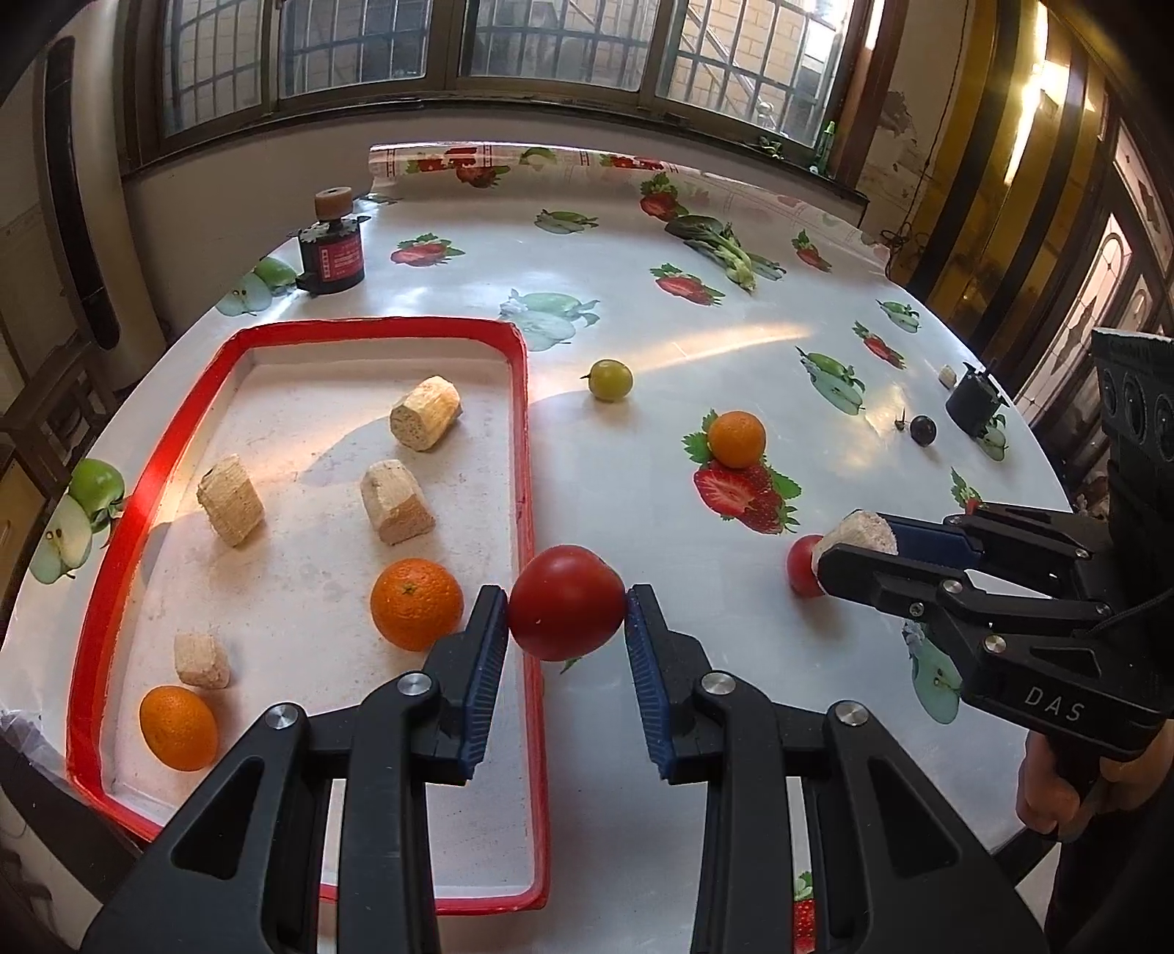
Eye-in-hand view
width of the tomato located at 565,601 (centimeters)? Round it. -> 3
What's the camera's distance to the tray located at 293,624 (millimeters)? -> 163
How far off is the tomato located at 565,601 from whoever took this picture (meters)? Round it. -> 0.11
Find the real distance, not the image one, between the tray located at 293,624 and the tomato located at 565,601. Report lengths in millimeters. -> 130
